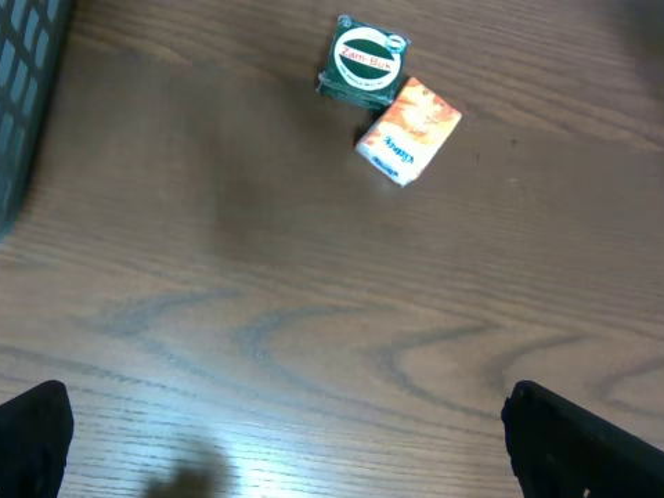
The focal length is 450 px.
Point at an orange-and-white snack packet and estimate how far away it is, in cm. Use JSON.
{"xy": [399, 145], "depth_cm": 35.4}
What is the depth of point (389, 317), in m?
0.366
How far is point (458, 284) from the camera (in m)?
0.376
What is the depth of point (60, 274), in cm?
34.3
